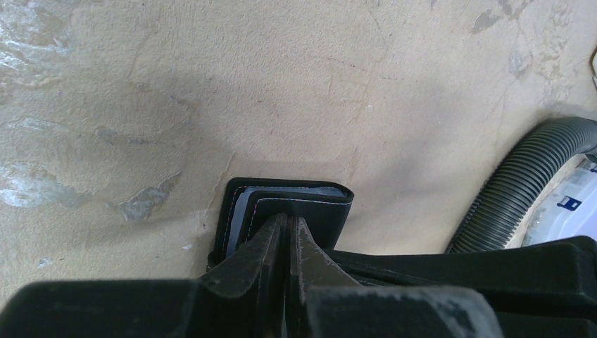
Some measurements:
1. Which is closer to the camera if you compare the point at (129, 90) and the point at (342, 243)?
point at (129, 90)
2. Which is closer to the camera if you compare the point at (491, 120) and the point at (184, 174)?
point at (184, 174)
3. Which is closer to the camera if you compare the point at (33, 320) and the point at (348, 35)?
point at (33, 320)
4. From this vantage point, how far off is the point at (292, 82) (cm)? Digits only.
14.9
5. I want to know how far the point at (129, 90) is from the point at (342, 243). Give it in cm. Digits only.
17.3
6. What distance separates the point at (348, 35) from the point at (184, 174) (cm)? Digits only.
10.7
